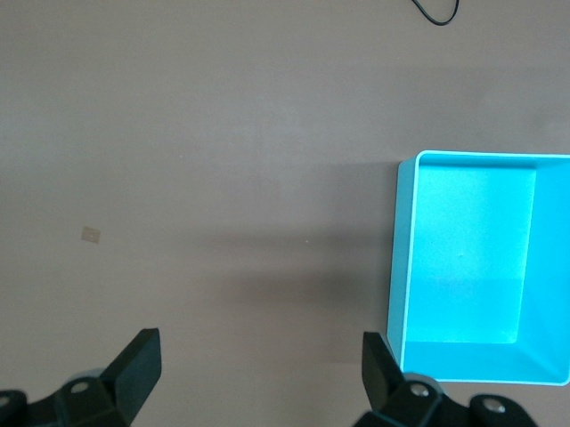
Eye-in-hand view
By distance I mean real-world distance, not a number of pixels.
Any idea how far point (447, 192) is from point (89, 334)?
Approximately 639 millimetres.
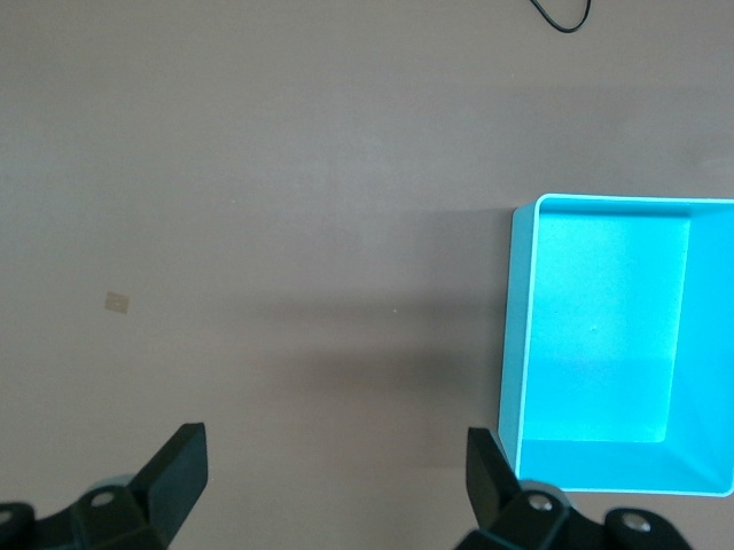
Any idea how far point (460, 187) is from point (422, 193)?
Approximately 47 millimetres.
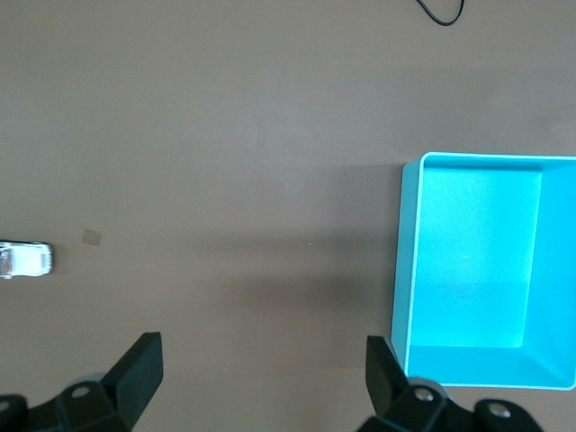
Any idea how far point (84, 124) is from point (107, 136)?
Approximately 41 millimetres.
